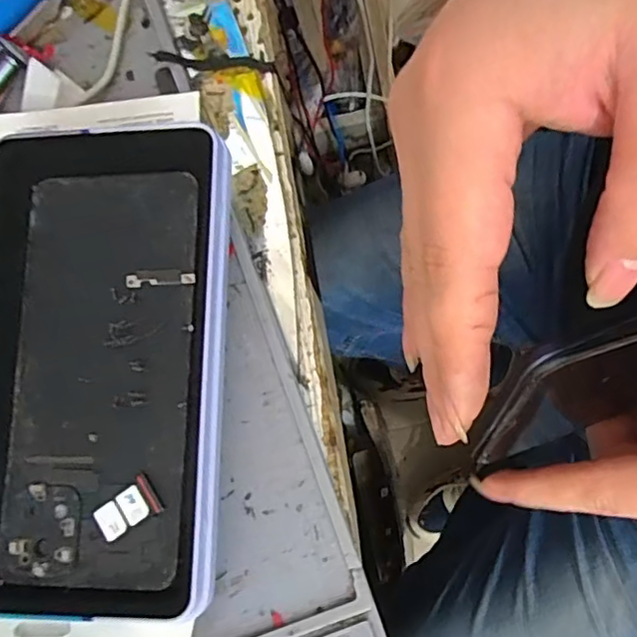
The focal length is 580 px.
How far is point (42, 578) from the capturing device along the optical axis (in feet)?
0.70

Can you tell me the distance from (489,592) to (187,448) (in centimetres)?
34.4

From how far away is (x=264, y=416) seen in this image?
0.755 ft

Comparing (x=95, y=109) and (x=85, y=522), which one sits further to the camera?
(x=95, y=109)

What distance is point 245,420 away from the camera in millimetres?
231

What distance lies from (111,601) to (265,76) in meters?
0.23

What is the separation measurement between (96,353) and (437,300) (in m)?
0.14

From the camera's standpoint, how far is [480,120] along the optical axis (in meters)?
0.14

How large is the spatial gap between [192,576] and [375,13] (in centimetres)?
62.2

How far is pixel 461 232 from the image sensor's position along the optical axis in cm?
14.4

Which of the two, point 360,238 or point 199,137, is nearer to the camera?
point 199,137

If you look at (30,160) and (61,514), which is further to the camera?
(30,160)

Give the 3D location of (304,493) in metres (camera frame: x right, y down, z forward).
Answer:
(-0.006, 0.068, 0.220)

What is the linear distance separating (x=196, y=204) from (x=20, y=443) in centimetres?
11.6

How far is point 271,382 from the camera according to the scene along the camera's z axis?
233mm

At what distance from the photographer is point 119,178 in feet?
0.82

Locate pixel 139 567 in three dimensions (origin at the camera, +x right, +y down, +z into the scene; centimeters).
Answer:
(-6.5, 9.1, 20.7)

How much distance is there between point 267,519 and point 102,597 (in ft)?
0.21

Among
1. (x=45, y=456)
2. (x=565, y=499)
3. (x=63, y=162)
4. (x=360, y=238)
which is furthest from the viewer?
(x=360, y=238)

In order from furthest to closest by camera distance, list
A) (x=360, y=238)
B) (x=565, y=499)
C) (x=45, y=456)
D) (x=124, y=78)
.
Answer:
(x=360, y=238), (x=124, y=78), (x=45, y=456), (x=565, y=499)

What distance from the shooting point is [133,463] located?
219 mm

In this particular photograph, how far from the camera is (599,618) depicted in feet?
1.25

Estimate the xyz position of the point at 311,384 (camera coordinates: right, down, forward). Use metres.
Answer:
(-0.003, 0.028, 0.236)
